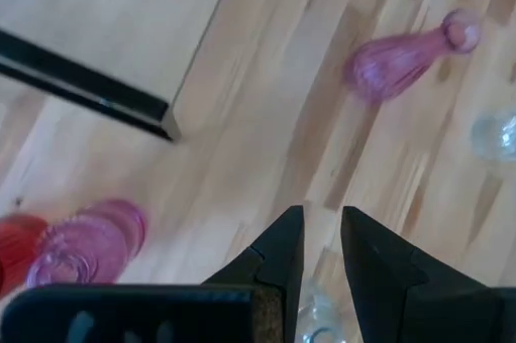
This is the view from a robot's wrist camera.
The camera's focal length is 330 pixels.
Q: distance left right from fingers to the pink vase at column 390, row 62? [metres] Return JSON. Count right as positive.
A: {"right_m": 0.081}
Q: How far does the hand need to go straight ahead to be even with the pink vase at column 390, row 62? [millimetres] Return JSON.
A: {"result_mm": 240}
